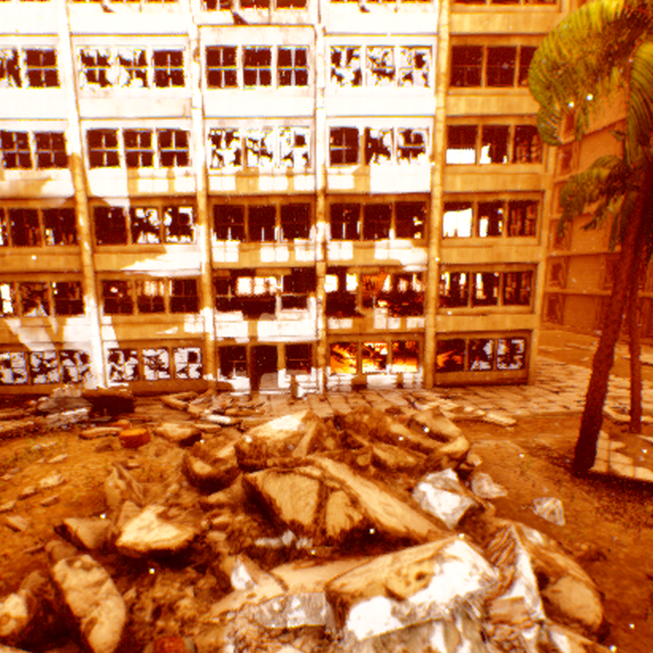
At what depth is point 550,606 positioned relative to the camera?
7097mm

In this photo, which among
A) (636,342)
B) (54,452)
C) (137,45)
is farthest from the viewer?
(137,45)

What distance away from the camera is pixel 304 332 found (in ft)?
76.0

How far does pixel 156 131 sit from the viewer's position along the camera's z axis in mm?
21731

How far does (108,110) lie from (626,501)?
22.3 metres

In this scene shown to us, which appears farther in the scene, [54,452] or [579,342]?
[579,342]

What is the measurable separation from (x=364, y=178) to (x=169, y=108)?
8509mm

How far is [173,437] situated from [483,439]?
387 inches

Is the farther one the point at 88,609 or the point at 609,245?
the point at 609,245

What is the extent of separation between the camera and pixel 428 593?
16.9 ft

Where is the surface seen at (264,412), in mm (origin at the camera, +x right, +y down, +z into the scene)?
(-2382, 3312, 18804)

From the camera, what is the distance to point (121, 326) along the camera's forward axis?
22018 mm

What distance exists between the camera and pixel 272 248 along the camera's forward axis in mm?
22772

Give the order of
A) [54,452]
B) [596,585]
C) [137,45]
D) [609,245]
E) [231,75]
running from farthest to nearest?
[231,75] → [137,45] → [609,245] → [54,452] → [596,585]

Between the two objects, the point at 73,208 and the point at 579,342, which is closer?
the point at 73,208

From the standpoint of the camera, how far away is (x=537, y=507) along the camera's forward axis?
10652mm

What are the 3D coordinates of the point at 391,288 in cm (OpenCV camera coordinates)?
(586, -320, 4905)

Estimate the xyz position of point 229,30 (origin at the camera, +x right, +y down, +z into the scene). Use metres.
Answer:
(-3.99, -11.56, 21.82)

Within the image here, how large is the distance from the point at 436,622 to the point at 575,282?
44.8 m

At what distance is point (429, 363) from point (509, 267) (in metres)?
5.49

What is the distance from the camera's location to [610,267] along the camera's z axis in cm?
4108

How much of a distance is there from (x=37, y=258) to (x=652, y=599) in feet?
75.9

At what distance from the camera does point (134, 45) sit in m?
21.3
